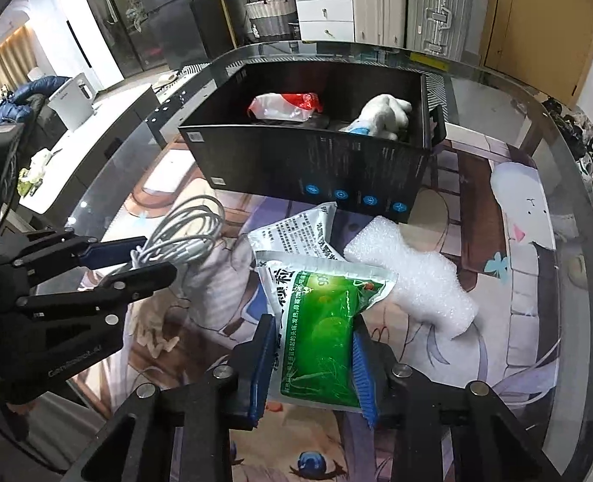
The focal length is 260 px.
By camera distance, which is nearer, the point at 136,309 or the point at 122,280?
the point at 122,280

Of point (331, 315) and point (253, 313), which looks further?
point (253, 313)

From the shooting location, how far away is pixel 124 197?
26.0 cm

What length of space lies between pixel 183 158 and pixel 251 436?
0.894ft

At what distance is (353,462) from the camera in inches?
4.33

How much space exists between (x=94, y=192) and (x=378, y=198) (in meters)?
0.36

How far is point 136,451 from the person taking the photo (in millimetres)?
38

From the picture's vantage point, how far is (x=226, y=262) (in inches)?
7.50

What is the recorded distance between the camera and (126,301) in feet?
0.38

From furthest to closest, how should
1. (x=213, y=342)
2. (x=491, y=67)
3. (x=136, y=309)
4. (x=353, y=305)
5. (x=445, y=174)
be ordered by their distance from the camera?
(x=491, y=67) → (x=445, y=174) → (x=136, y=309) → (x=213, y=342) → (x=353, y=305)

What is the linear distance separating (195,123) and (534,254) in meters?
0.30

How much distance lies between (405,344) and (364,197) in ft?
0.33

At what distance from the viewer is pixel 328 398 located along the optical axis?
92mm

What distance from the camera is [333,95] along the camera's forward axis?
224 millimetres

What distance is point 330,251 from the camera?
16.3cm

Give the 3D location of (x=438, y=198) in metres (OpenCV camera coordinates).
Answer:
(0.117, -0.037, 0.194)

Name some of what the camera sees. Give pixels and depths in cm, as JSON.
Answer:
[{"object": "green sachet", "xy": [324, 330], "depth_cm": 10.3}]

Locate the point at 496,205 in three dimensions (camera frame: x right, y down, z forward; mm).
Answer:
(176, -35, 182)
